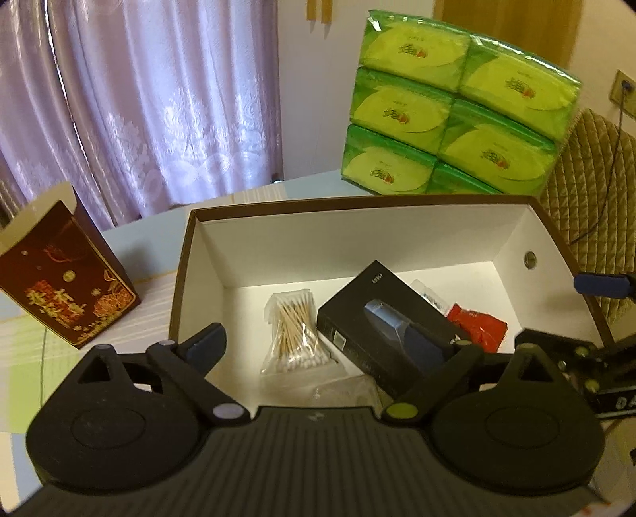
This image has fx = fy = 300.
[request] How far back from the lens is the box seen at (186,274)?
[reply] roughly 19.8 centimetres
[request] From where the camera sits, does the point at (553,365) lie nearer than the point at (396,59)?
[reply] yes
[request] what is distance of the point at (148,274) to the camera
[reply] roughly 32.2 centimetres
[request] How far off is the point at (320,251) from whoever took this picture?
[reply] roughly 28.3 centimetres
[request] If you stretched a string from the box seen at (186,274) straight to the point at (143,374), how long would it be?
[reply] roughly 12.4 centimetres
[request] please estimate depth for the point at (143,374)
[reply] roughly 8.2 centimetres
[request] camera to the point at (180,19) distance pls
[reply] roughly 70.8 centimetres
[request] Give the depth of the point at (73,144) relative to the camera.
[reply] roughly 80.3 centimetres
